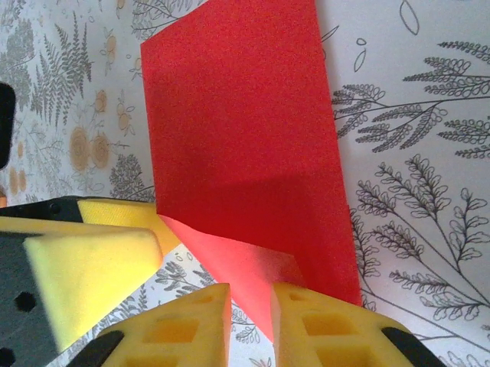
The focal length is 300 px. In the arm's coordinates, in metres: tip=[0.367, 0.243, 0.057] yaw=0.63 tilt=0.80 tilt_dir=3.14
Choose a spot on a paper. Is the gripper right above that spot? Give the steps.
Paper: at (245, 130)
Going straight down, the gripper lands at: (310, 268)
Error right in the picture ≈ -0.032 m
Error up in the picture ≈ 0.060 m
Picture right, in the arm's axes = (cos(yaw), sin(yaw)) = (cos(0.63), sin(0.63)) = (0.808, 0.589)
Picture up, in the arm's axes = (-sin(yaw), cos(yaw)) = (-0.589, 0.808)
Move = error right × picture right + error up × picture up = -0.032 × (0.808, 0.589) + 0.060 × (-0.589, 0.808) = (-0.061, 0.030) m
Goal = tip + move = (0.367, 0.243) + (-0.061, 0.030) = (0.306, 0.273) m
Distance to move = √((-0.061)² + 0.030²) = 0.068 m
Lined up (within 0.02 m)? 0.068 ≥ 0.02, so no
